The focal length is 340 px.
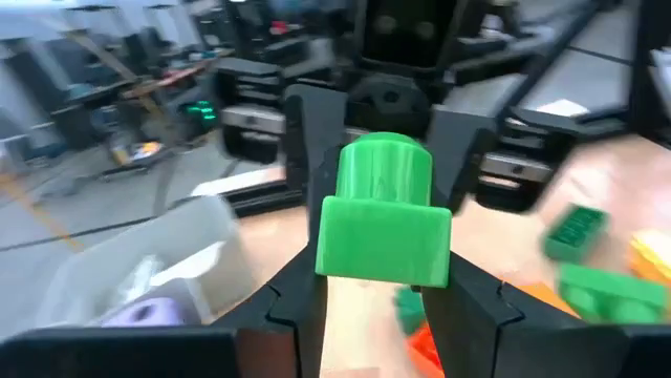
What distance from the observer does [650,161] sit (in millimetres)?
418

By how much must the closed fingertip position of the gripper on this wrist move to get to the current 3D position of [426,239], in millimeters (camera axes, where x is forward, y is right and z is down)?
(-29, 11, -8)

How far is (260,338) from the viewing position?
44 millimetres

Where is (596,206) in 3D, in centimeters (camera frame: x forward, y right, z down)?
(37.7, 28.9, 1.6)

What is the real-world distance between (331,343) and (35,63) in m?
4.09

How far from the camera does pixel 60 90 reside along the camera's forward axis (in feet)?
10.44

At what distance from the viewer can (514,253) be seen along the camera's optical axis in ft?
1.15

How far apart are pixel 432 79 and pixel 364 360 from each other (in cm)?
23.5

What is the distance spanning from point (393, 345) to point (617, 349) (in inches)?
11.18

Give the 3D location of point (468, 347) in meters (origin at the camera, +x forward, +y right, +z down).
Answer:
(0.072, 0.028, 0.033)

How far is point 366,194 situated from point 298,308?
37 millimetres

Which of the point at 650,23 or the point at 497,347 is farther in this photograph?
the point at 650,23

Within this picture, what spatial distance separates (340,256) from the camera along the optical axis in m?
0.08

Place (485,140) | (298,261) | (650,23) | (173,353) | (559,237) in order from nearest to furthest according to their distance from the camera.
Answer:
(173,353), (298,261), (485,140), (559,237), (650,23)

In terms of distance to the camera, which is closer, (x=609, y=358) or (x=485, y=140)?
(x=609, y=358)

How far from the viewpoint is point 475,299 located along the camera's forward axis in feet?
0.22

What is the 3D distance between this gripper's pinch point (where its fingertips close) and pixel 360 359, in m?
0.22

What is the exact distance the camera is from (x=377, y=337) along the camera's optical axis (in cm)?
30.8

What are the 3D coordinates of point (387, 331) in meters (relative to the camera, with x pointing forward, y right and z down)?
(0.310, 0.045, 0.127)

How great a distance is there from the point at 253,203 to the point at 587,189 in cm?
47.4

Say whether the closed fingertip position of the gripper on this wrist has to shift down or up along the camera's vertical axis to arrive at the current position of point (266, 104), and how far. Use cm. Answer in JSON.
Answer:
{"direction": "up", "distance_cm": 6.5}

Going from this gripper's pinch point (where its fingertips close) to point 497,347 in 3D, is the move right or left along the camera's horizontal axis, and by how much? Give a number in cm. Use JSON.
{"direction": "right", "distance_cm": 1.9}

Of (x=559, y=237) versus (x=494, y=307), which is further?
(x=559, y=237)

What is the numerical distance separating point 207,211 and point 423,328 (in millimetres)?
315

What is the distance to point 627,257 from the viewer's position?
1.008 ft

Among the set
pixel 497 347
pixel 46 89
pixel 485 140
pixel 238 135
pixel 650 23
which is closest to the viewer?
pixel 497 347

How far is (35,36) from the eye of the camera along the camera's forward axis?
3.04 meters
